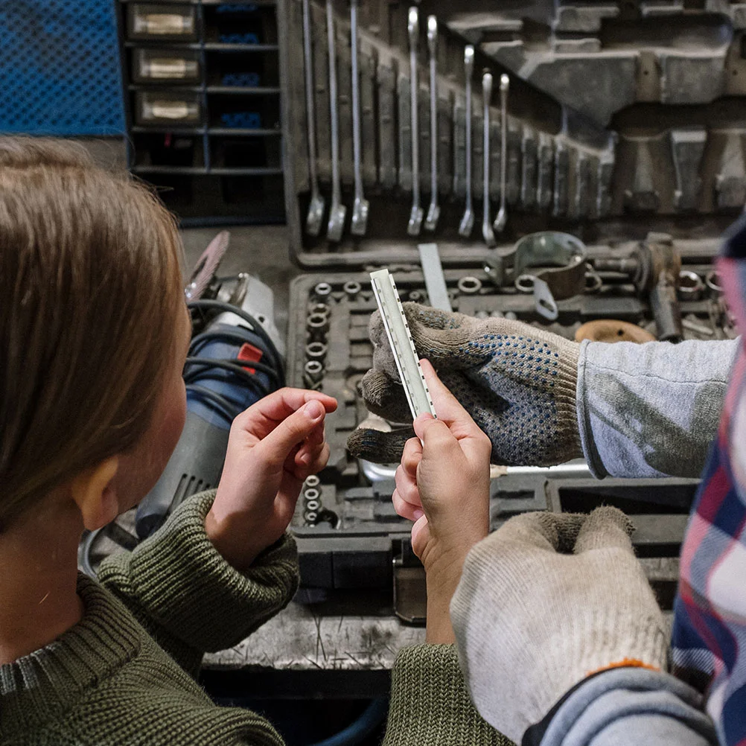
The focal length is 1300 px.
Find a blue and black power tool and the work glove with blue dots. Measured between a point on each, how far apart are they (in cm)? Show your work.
Blue and black power tool: at (214, 403), depth ~ 120.5 cm
Work glove with blue dots: at (483, 383), depth ~ 103.0 cm
Difference across the image ~ 23.7 cm
Depth difference = 120.5 - 103.0 = 17.5 cm
Straight-line distance = sqrt(difference across the image**2 + depth difference**2) = sqrt(23.7**2 + 17.5**2) = 29.5 cm
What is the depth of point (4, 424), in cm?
73.2
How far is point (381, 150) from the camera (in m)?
1.485
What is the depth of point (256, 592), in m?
0.965
